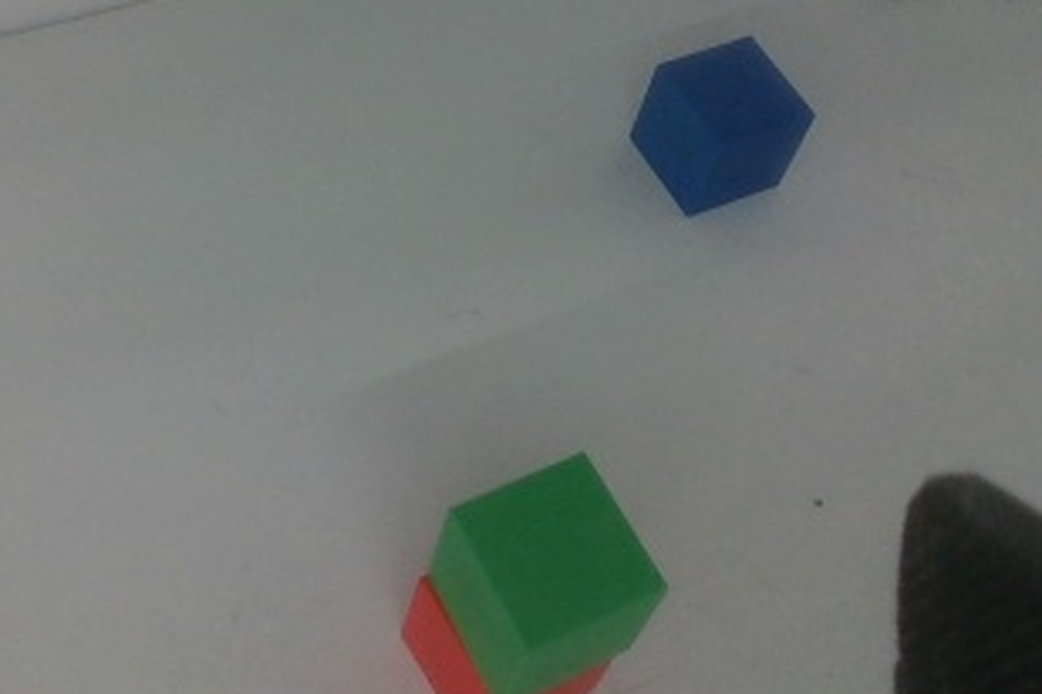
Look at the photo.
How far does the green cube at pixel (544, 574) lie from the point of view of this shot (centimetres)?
46 cm

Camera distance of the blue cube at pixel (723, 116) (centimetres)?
65 cm

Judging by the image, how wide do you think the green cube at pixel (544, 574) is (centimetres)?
7 cm

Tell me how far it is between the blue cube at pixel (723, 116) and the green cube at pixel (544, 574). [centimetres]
26 cm

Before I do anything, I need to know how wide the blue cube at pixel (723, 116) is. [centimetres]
7 cm

